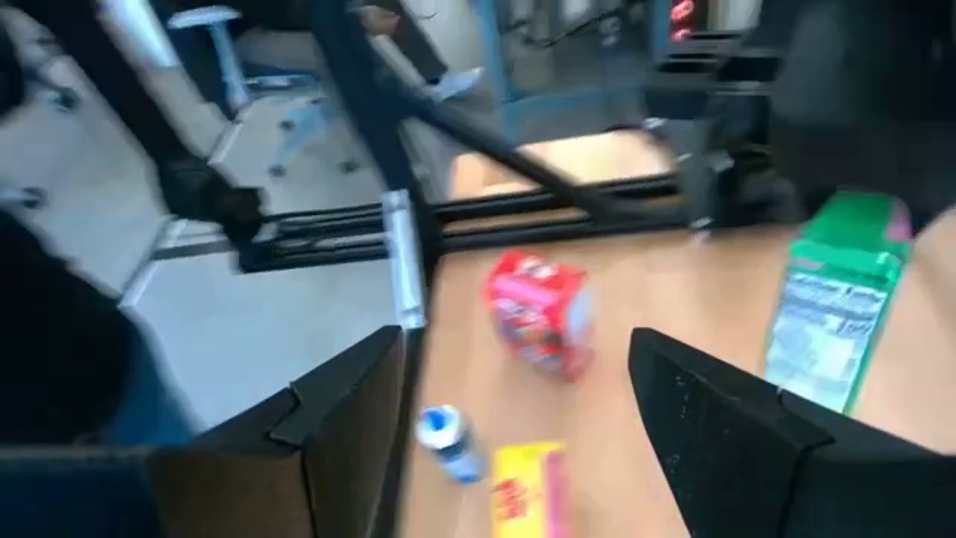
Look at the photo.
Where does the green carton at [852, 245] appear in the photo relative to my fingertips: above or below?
In the photo, the green carton at [852, 245] is above the fingertips.

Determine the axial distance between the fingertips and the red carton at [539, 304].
It's 24.9 centimetres.

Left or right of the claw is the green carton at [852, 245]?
I'd say right.

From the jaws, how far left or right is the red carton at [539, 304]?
Probably 3.9 centimetres right.

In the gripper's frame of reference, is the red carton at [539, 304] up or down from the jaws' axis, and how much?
Go 10.6 centimetres down.

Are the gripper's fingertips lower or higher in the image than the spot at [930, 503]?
The gripper's fingertips are higher in the image.

